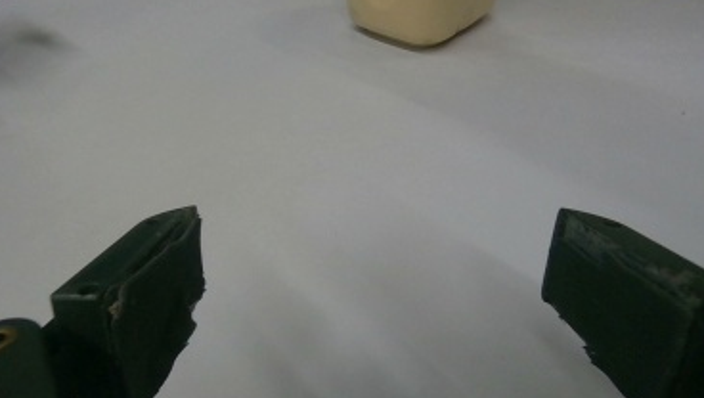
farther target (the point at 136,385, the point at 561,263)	the point at 561,263
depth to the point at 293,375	13.2 cm
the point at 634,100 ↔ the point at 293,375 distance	21.1 cm
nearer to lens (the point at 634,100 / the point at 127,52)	the point at 634,100
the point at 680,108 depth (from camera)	20.9 cm
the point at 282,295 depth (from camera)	15.3 cm
